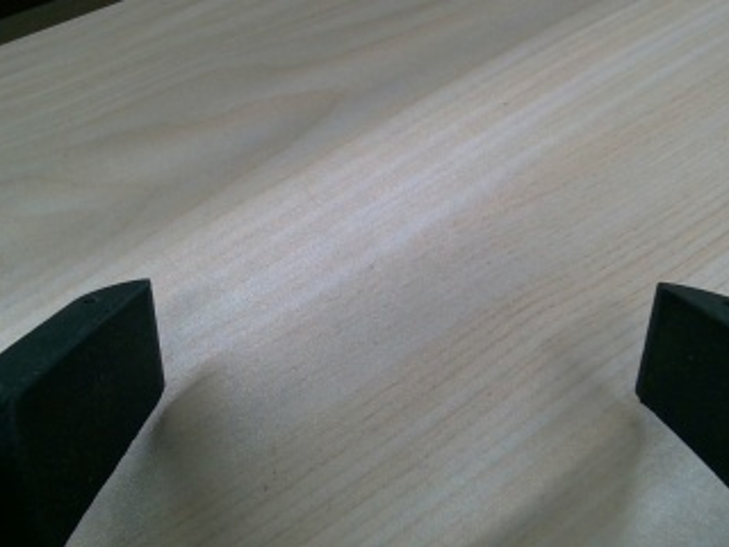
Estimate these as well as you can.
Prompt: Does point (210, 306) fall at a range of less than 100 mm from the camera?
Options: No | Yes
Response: No

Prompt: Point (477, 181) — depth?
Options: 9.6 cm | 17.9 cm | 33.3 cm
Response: 17.9 cm

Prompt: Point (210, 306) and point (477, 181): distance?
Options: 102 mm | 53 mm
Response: 102 mm

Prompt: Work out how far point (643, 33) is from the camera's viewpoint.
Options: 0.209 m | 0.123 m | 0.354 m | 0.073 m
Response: 0.209 m

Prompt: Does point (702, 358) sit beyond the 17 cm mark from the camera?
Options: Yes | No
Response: No

